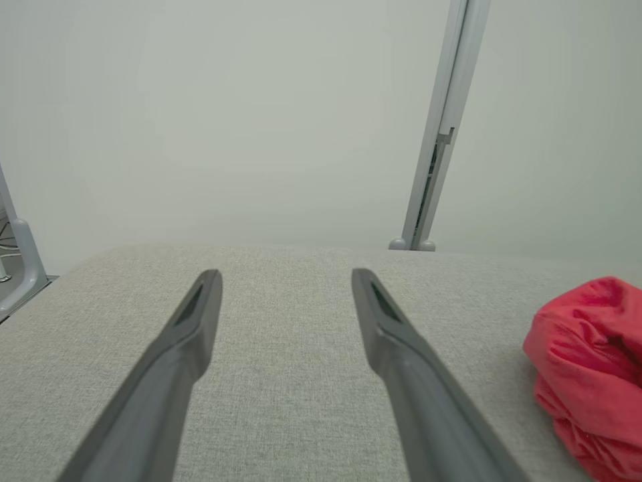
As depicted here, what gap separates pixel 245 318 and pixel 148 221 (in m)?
0.672

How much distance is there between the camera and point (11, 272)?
3.485ft

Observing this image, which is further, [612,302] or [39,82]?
[39,82]

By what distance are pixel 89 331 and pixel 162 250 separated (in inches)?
6.97

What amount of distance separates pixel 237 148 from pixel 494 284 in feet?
2.018

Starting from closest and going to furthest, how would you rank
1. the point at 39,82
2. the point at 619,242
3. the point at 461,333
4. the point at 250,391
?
the point at 250,391 → the point at 461,333 → the point at 39,82 → the point at 619,242

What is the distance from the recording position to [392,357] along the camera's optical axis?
0.074 metres

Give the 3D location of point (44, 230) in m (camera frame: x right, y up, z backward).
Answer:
(-0.766, 0.031, -0.833)

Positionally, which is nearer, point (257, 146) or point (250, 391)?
point (250, 391)

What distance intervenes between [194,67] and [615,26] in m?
0.890

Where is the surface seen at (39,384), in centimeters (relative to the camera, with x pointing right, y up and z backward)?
(-21.4, -10.9, -22.1)

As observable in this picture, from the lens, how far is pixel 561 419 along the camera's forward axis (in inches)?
8.17

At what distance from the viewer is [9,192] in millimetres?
781

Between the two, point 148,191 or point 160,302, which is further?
point 148,191

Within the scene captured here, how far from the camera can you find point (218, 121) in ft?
2.457

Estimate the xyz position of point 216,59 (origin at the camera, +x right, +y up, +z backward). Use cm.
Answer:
(-22.6, 39.2, -69.9)

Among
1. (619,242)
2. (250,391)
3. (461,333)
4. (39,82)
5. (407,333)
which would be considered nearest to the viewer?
(407,333)

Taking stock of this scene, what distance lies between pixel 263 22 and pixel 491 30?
46.7 centimetres

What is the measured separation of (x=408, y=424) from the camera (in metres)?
0.065

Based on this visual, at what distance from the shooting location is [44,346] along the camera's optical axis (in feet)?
0.844

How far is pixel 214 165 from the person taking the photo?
788 mm

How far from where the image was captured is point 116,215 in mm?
824

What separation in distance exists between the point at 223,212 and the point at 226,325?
0.591 metres
